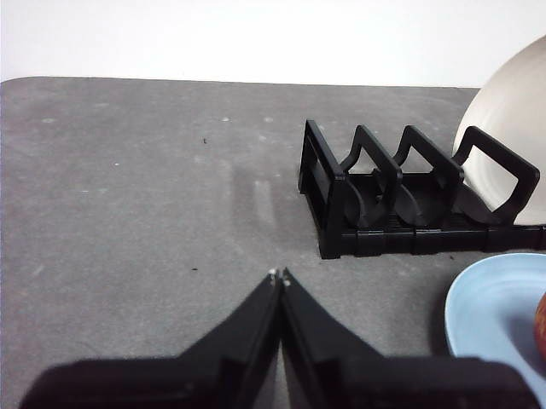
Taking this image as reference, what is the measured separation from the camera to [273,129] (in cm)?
55.1

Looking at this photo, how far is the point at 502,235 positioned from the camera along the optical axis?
1.110 feet

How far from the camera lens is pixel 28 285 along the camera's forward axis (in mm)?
275

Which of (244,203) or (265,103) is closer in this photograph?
(244,203)

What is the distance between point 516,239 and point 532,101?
148 mm

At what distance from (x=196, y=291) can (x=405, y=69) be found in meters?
0.675

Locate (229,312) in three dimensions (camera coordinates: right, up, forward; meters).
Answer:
(-0.034, -0.074, 0.267)

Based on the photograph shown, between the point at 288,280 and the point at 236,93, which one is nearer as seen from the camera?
the point at 288,280

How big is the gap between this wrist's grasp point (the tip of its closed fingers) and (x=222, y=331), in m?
0.045

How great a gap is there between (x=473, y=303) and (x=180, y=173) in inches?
12.00

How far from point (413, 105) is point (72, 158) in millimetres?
546

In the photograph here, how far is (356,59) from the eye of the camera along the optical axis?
0.752m

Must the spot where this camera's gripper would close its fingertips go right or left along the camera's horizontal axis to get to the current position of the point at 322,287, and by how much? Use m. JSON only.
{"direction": "right", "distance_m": 0.033}

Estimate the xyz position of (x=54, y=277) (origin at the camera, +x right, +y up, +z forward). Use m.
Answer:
(-0.164, -0.053, 0.284)

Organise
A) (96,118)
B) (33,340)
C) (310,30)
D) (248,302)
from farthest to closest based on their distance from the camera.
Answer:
1. (310,30)
2. (96,118)
3. (33,340)
4. (248,302)

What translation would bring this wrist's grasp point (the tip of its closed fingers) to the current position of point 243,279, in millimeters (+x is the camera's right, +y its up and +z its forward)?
(-27, -30, 162)

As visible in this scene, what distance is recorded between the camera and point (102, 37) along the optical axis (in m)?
0.669

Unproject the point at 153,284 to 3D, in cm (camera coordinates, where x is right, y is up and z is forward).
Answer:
(-9.2, -5.8, 28.5)

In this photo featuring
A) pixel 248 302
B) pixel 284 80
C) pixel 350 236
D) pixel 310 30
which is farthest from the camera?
pixel 284 80

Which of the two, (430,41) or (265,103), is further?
(430,41)

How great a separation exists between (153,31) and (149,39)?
1.5cm

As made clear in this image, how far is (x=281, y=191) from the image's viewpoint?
0.408 m

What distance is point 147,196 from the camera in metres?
0.381

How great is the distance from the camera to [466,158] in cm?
40.1

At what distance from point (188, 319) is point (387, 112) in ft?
1.663

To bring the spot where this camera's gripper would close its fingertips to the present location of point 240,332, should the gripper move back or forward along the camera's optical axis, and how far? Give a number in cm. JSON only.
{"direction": "back", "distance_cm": 4.4}

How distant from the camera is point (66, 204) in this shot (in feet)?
1.182
